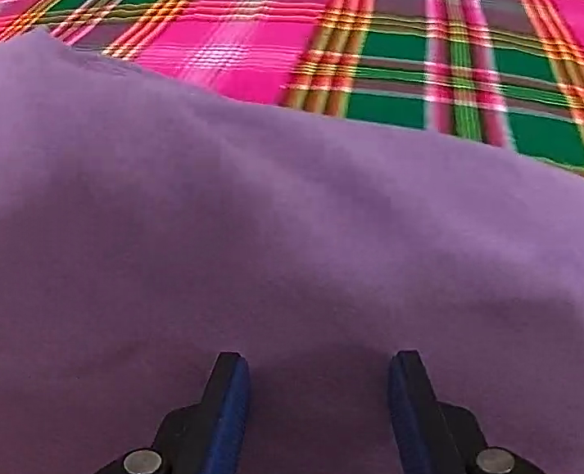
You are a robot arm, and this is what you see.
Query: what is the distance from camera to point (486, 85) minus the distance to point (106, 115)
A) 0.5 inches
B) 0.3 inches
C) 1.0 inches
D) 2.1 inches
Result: D
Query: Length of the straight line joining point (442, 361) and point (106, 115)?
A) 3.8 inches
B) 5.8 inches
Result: B
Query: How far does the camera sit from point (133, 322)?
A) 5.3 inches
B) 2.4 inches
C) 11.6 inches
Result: A
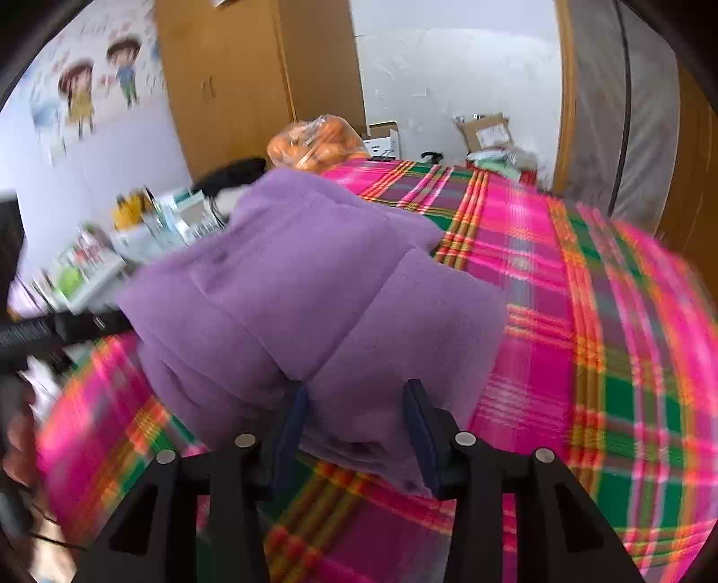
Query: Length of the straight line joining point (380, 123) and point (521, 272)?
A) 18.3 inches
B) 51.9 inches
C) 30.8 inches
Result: B
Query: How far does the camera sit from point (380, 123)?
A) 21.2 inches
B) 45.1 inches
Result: B
